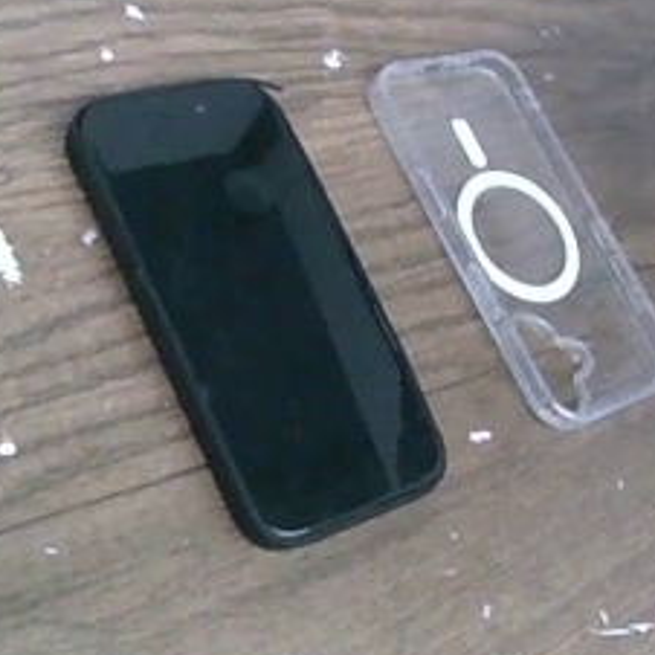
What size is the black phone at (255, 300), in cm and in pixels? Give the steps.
Physical size ≈ 15.4 cm
Edge pixels: (157, 86), (359, 523)
Size in pixels = √((359 - 157)² + (523 - 86)²) = 481 px
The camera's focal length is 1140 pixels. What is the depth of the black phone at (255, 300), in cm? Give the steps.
Distance = focal length · physical size / size in pixels = 1140 · 15.4 / 481 = 36.5 cm
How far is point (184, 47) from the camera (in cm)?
39.1
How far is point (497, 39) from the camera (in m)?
0.475
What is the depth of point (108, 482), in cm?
31.6
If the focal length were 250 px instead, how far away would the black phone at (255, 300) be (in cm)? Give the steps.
Distance = focal length · physical size / size in pixels = 250 · 15.4 / 481 = 8.0 cm
